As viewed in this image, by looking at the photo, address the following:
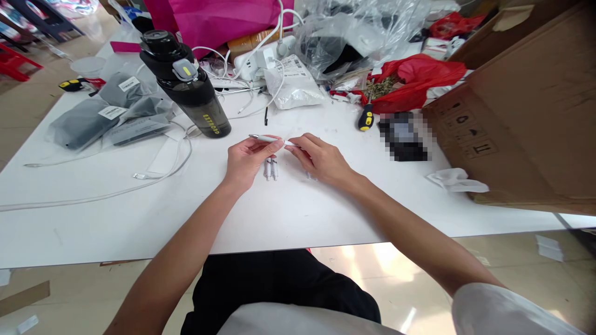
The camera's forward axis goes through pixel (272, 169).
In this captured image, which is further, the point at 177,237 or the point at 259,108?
the point at 259,108

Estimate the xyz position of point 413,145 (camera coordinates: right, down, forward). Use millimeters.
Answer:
(351, -79, 364)

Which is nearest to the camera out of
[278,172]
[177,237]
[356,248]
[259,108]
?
[177,237]

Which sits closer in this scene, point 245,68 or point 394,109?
point 394,109

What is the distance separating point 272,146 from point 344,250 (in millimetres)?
1096

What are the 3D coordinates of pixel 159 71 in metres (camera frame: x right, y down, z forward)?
(-0.169, -0.192, 0.217)

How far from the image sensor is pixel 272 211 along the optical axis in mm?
303

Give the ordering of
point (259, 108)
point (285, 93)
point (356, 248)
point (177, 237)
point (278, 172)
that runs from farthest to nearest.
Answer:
point (356, 248), point (259, 108), point (285, 93), point (278, 172), point (177, 237)

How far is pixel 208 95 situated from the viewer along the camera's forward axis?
0.270 m

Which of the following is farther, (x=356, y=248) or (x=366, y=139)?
(x=356, y=248)

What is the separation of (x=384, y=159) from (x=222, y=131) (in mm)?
443

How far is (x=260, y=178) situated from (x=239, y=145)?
0.367 ft

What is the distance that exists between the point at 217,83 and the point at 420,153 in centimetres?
61.7

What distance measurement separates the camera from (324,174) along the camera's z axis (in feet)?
0.878

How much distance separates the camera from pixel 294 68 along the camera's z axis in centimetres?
41.9

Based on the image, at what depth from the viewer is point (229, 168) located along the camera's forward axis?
0.857ft

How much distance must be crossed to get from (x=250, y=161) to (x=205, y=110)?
178mm

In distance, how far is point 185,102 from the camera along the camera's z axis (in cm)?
26.8

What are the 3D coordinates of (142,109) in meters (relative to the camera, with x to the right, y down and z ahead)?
(-0.325, -0.199, 0.363)

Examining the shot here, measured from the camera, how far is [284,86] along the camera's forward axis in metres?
0.386

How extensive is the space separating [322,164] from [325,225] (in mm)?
167

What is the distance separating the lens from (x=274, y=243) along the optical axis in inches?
11.10

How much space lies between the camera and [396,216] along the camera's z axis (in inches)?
9.87
